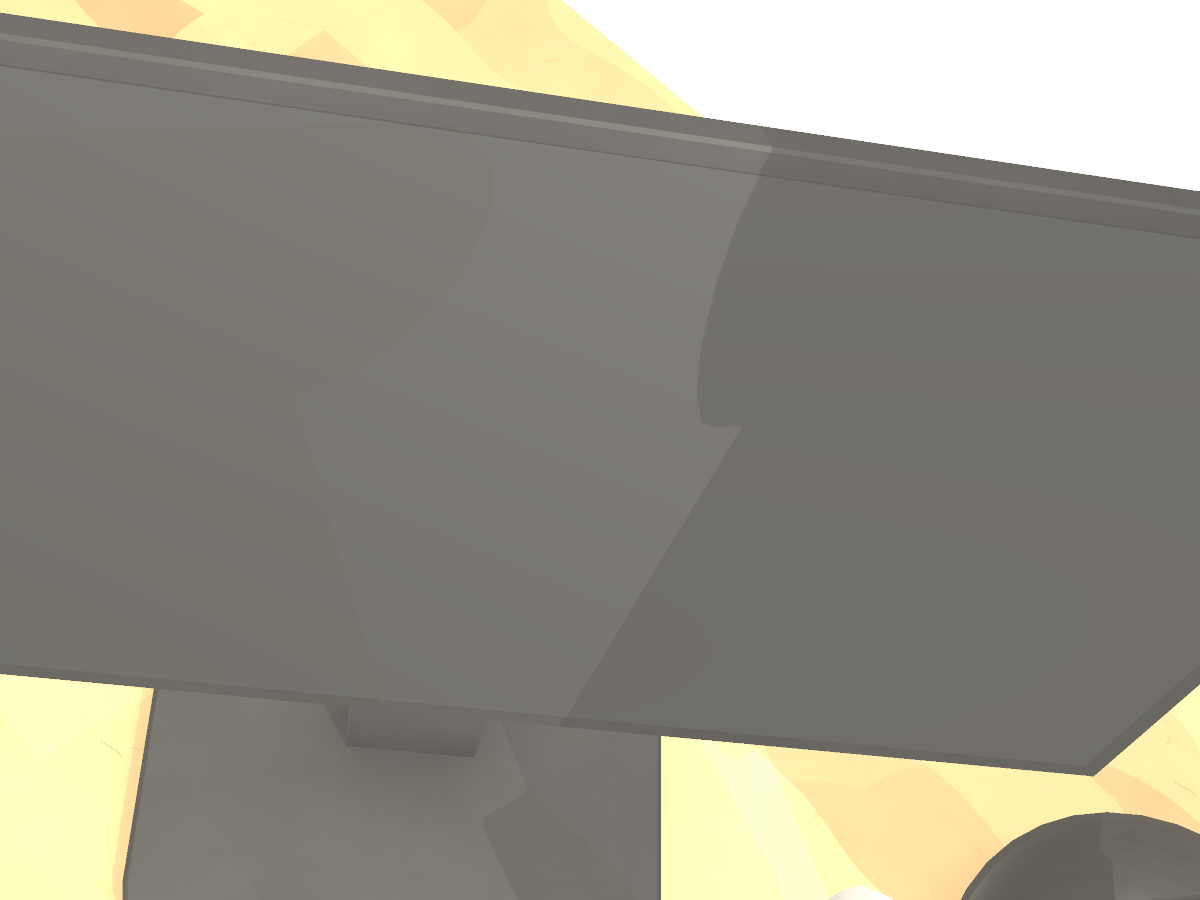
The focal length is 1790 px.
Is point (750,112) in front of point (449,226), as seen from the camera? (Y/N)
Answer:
N
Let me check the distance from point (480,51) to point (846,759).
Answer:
444 mm
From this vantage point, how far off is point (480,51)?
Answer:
996 mm
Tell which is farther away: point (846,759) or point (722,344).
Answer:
point (846,759)
